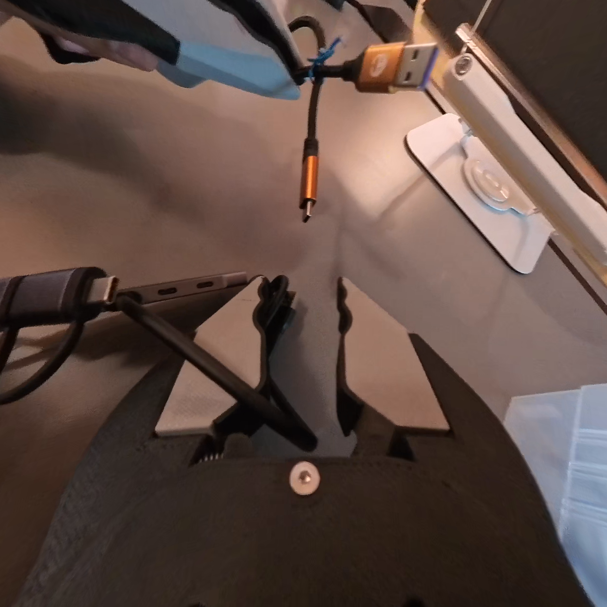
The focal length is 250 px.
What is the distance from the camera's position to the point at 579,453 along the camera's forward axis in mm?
155

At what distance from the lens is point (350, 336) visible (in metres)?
0.092

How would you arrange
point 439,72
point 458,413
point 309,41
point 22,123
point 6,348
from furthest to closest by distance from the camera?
point 309,41 > point 439,72 > point 22,123 > point 6,348 > point 458,413

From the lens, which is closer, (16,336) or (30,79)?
(16,336)

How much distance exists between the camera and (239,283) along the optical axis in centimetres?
16.5

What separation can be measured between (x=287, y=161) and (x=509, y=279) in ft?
0.912

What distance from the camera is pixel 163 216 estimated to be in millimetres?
168

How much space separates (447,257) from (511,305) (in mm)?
91

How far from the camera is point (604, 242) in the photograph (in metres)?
0.196

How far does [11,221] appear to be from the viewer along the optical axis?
0.136 meters

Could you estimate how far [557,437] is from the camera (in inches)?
6.77

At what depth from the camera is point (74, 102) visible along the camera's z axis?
171 mm

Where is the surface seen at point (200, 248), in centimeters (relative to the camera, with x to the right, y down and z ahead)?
(-6.9, -3.7, 17.0)

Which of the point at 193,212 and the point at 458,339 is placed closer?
the point at 193,212

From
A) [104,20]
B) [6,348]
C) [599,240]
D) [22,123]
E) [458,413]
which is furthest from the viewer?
[599,240]

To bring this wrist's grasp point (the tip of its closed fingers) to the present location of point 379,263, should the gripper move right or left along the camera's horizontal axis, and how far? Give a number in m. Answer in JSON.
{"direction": "right", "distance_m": 0.068}

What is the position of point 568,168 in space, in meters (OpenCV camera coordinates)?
(0.212, -0.108, 0.204)

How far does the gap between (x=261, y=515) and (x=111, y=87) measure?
0.275m

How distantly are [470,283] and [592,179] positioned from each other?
11.3cm

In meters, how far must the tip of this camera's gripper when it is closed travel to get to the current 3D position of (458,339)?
0.167

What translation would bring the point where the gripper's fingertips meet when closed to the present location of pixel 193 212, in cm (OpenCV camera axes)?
(-7.6, -4.8, 2.4)

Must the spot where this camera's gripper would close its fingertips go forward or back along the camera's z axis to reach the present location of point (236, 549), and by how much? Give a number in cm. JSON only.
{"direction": "back", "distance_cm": 11.1}

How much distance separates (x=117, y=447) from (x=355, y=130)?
1.085 feet

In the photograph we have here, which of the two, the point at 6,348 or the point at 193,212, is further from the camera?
the point at 193,212

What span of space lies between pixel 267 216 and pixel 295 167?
64mm

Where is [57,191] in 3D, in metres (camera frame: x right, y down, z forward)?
(-0.144, -0.066, 0.149)

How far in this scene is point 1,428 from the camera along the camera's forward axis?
110 mm
